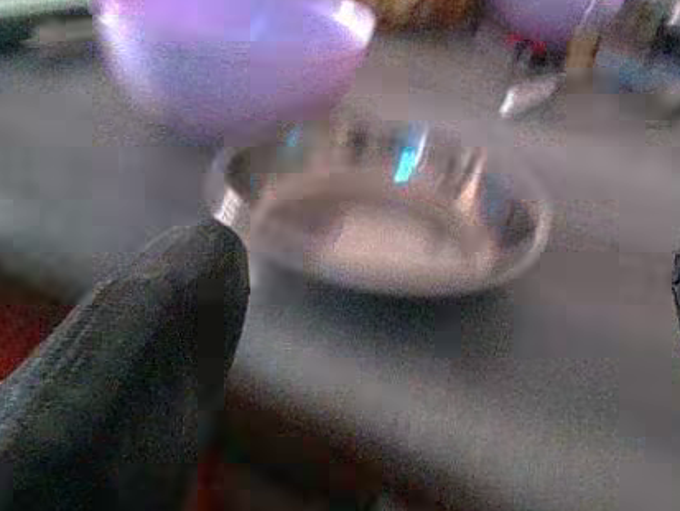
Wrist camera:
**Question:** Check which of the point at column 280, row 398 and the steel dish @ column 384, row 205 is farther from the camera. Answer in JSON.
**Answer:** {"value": "steel dish @ column 384, row 205"}

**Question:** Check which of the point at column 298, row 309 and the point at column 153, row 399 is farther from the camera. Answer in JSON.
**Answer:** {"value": "point at column 298, row 309"}

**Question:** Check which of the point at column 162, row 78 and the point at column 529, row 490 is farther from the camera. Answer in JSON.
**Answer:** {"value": "point at column 162, row 78"}

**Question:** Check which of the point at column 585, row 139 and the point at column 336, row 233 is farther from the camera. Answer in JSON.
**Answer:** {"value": "point at column 585, row 139"}

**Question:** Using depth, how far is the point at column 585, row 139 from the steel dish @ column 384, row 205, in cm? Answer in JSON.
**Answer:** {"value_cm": 21.6}

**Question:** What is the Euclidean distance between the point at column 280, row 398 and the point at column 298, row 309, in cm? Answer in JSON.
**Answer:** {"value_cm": 3.7}

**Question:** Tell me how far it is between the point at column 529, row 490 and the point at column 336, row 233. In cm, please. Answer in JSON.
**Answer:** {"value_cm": 12.0}

